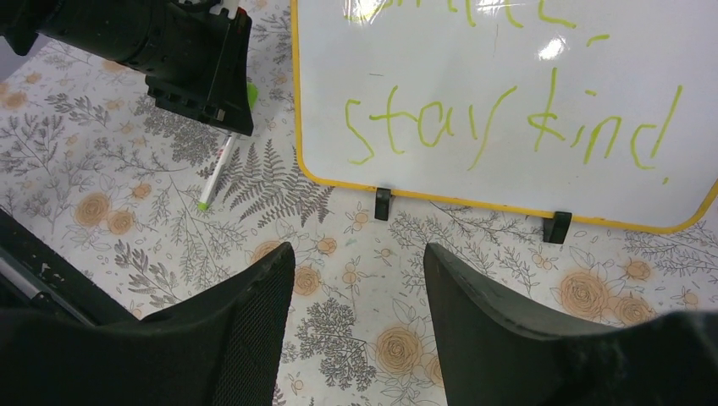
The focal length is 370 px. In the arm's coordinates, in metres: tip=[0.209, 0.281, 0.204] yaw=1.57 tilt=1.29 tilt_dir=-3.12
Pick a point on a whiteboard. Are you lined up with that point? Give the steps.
Whiteboard: at (452, 93)
Spot straight below the gripper: (384, 315)
Offset right in the picture ≈ 0.064 m
Offset up in the picture ≈ 0.154 m
Picture right, in the arm's axes = (cos(yaw), sin(yaw)) = (cos(1.57), sin(1.57)) = (0.001, 1.000)
Picture up, in the arm's axes = (-sin(yaw), cos(yaw)) = (-1.000, 0.001)
Move = offset right × picture right + offset up × picture up = 0.064 × (0.001, 1.000) + 0.154 × (-1.000, 0.001) = (-0.154, 0.064) m
Target = tip + move = (0.209, 0.281) + (-0.154, 0.064) = (0.055, 0.345) m
Length of the move = √((-0.154)² + 0.064²) = 0.167 m
Lined up (within 0.02 m)? 0.167 ≥ 0.02, so no
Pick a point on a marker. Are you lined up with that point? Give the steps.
Marker: at (225, 152)
Spot straight below the gripper: (384, 315)
Offset right in the picture ≈ -0.166 m
Offset up in the picture ≈ 0.172 m
Picture right, in the arm's axes = (cos(yaw), sin(yaw)) = (cos(1.57), sin(1.57)) = (0.001, 1.000)
Picture up, in the arm's axes = (-sin(yaw), cos(yaw)) = (-1.000, 0.001)
Move = offset right × picture right + offset up × picture up = -0.166 × (0.001, 1.000) + 0.172 × (-1.000, 0.001) = (-0.172, -0.166) m
Target = tip + move = (0.209, 0.281) + (-0.172, -0.166) = (0.037, 0.115) m
Length of the move = √((-0.172)² + (-0.166)²) = 0.239 m
Lined up (within 0.02 m)? 0.239 ≥ 0.02, so no
